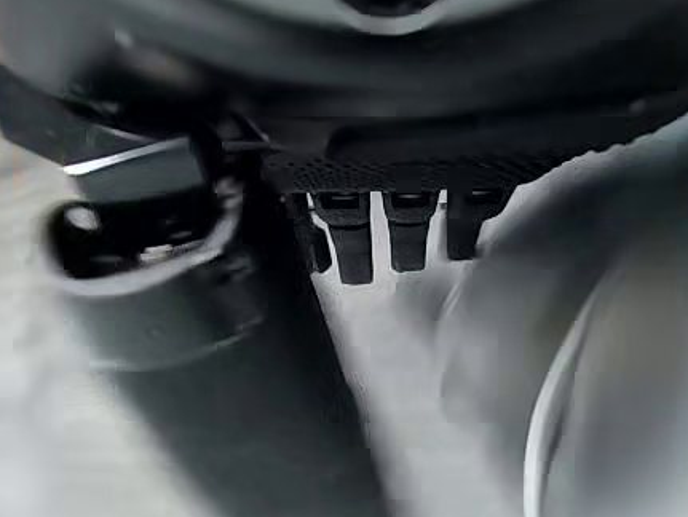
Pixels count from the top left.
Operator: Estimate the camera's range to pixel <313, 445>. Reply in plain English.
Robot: That's 3.2 in.
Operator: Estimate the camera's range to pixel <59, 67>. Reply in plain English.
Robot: That's 2.3 in.
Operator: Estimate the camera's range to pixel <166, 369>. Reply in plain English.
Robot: That's 2.7 in.
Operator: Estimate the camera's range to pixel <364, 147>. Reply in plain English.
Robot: That's 2.6 in.
